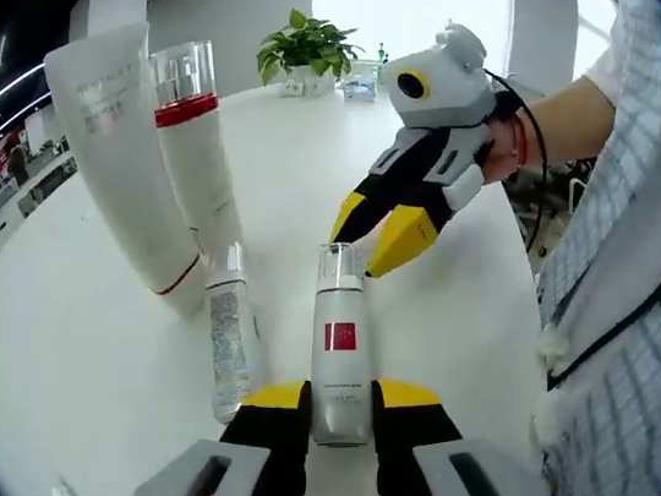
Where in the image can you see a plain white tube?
[116, 136]

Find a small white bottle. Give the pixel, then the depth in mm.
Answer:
(339,356), 112 mm

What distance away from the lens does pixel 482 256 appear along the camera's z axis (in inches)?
8.08

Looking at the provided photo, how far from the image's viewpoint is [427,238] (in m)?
0.15

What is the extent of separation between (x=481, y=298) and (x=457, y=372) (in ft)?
0.22

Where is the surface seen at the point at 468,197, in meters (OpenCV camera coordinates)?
(0.084, -0.032, 0.141)

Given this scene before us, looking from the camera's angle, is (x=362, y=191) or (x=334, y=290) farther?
(x=362, y=191)

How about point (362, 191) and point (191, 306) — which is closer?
point (191, 306)

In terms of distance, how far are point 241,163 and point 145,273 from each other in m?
0.27

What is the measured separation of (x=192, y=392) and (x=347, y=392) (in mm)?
96

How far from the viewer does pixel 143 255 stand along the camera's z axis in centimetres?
12.2

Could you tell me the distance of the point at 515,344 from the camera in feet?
0.45

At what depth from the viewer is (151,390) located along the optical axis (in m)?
0.12

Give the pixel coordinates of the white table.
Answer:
(80, 344)

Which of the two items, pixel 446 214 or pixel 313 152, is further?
pixel 313 152

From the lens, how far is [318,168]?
331 mm

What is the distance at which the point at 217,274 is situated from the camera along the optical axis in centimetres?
16.0

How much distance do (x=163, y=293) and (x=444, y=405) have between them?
185 mm

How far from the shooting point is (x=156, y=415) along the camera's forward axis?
105mm

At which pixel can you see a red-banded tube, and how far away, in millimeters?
(196, 161), 151 millimeters

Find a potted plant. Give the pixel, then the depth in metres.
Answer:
[306, 50], 0.728 metres

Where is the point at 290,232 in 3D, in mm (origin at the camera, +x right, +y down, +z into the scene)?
(-36, -14, 231)
